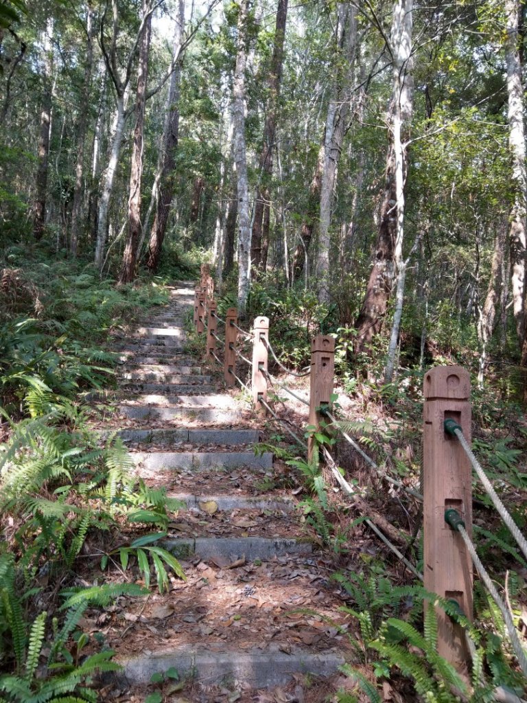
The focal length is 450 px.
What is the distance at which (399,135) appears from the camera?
7422mm

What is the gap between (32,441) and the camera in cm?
349

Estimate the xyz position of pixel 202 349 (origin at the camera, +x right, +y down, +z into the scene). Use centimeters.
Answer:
(-118, -5, 880)

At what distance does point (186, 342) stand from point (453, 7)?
35.1 feet

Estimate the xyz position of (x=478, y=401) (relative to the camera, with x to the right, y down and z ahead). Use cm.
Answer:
(325, 75, 682)

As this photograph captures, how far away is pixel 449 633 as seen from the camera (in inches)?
80.1

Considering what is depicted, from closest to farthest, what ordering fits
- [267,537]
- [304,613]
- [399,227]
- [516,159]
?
[304,613] < [267,537] < [399,227] < [516,159]

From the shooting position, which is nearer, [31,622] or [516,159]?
[31,622]

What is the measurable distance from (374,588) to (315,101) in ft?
60.2

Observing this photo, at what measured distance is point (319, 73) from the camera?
46.1 feet

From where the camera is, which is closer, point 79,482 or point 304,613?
point 304,613

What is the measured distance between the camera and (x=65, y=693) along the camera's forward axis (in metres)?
2.04

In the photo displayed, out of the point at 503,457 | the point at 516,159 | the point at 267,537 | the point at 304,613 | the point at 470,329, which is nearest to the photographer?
the point at 304,613

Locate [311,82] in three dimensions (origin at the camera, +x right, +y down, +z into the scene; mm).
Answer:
(1656, -9329, 15680)

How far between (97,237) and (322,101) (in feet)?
31.9

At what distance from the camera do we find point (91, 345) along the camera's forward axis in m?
7.30

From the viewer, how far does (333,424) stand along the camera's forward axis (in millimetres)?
3934

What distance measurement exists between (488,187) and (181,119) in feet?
74.8

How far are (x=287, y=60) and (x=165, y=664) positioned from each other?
1905 cm

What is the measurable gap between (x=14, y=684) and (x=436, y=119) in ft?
32.1

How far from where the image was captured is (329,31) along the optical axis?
1786 cm

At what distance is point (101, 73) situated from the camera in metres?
23.1

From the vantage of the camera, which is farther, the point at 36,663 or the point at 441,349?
the point at 441,349
